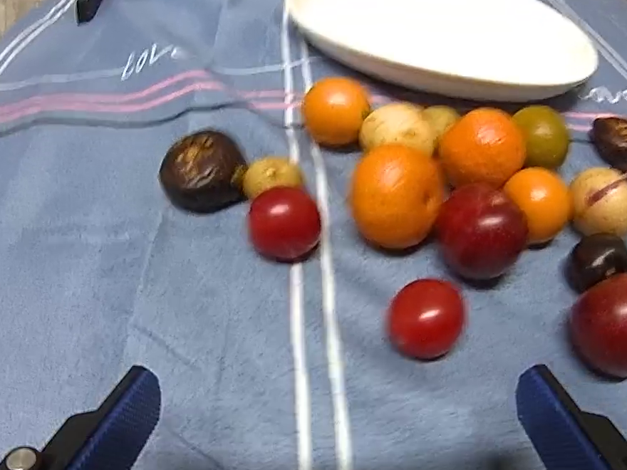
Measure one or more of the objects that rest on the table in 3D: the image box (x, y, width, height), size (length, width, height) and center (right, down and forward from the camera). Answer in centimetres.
1. red cherry tomato: [388, 278, 78, 82], [2.7, 2.4, 2.2], [4.0, 3.3, 15.2] cm
2. red cherry tomato: [248, 187, 73, 74], [2.8, 2.2, 2.3], [-1.2, -0.2, 18.2] cm
3. dark brown dried fruit: [159, 130, 88, 83], [4.1, 3.7, 2.0], [-5.4, -3.0, 20.8] cm

